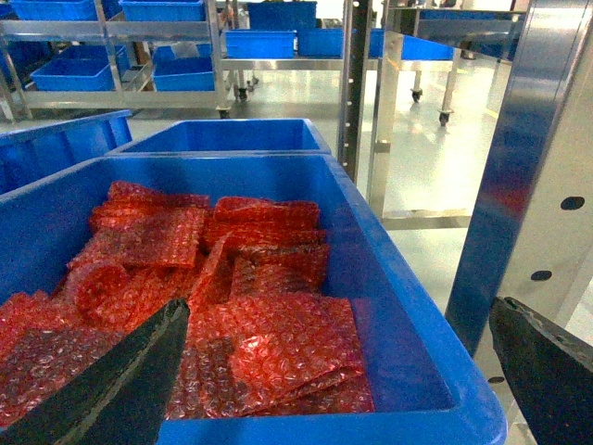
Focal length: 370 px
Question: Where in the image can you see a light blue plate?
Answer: I can't spot any light blue plate.

Question: quick q: the spot at pixel 76,397 under 2 inches from the cam?
Answer: Nope.

Question: Give the pixel coordinates of any red bubble-wrap bags.
Answer: 212,279

Question: What is the direct line distance between the spot at pixel 525,107 and the spot at pixel 134,408? Round it.
Answer: Around 9 inches.

